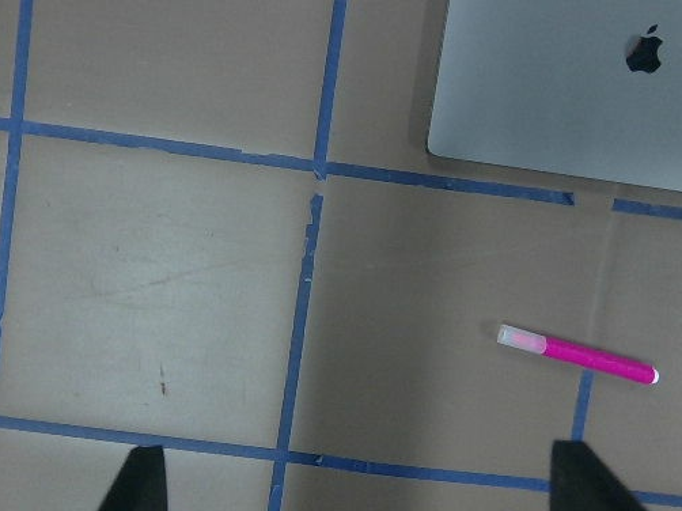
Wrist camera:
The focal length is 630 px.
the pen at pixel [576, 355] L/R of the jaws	Right.
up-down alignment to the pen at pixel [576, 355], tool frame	8.0 centimetres down.
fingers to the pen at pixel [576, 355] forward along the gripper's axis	33.7 centimetres.
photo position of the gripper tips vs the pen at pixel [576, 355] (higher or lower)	Lower.
